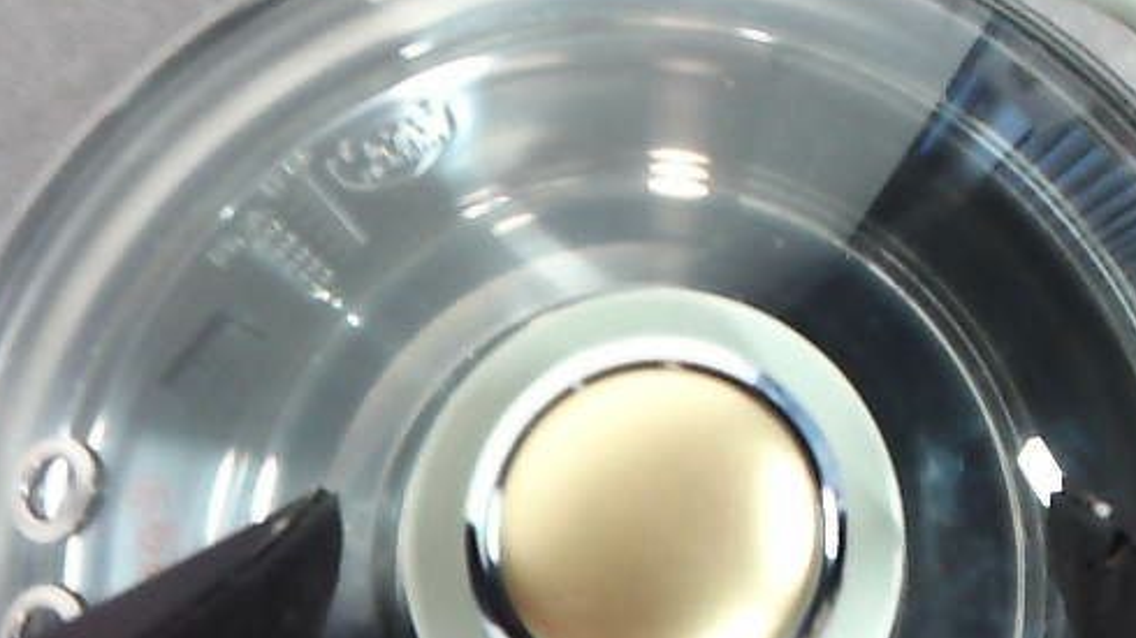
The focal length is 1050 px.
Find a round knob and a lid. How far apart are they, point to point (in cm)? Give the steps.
Round knob: at (661, 518), depth ≈ 12.8 cm
Lid: at (543, 154), depth ≈ 23.3 cm
Difference in the image plane ≈ 6.6 cm
Depth difference = 23.3 - 12.8 = 10.5 cm
Straight-line distance = √(difference in the image plane² + depth difference²) = √(6.6² + 10.5²) = 12.4 cm
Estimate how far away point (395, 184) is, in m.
0.221
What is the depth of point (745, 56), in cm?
22.1
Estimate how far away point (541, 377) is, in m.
0.137
